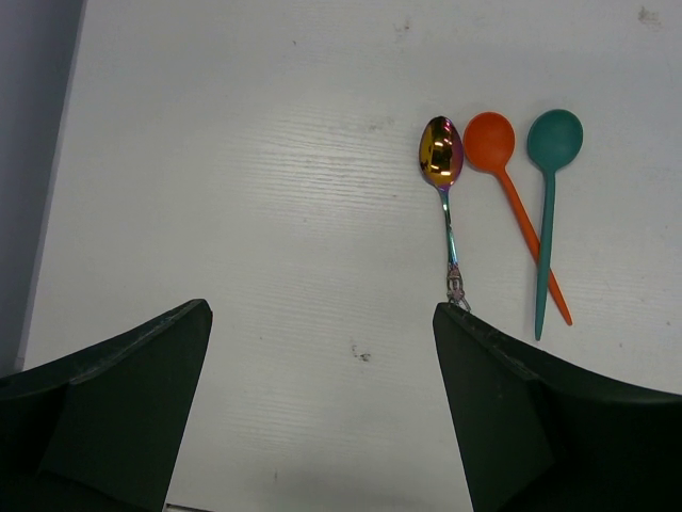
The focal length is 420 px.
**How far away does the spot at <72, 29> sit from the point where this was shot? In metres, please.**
Looks like 0.377 m.

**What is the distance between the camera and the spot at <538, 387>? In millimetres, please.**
Around 75 mm.

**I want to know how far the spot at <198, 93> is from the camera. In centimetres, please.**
Roughly 35.0 cm.

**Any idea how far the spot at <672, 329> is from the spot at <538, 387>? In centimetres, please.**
Just about 32.0 cm.

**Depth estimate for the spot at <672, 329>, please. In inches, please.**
Maybe 12.2 in.

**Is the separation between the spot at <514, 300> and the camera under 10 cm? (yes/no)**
No.

